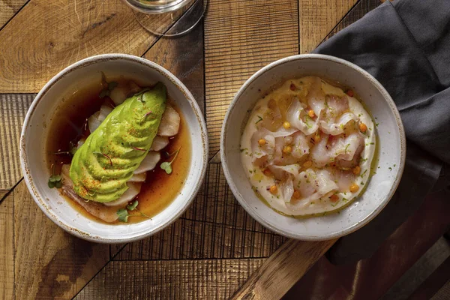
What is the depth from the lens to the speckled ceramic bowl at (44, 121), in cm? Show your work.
Edges: (114, 53), (114, 243)
True span across the line of sight ≈ 16.9 cm
Apparent span = 243 − 53 = 190 px
Focal length ≈ 790 px
Depth = focal length × true span / apparent span = 790 × 16.9 / 190 = 70.3 cm
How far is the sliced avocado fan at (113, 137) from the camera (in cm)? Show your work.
Edges: (160, 83), (91, 200)
True span across the line of sight ≈ 11.9 cm
Apparent span = √((160 − 91)² + (200 − 83)²) = 136 px
Depth = focal length × true span / apparent span = 790 × 11.9 / 136 = 69.1 cm
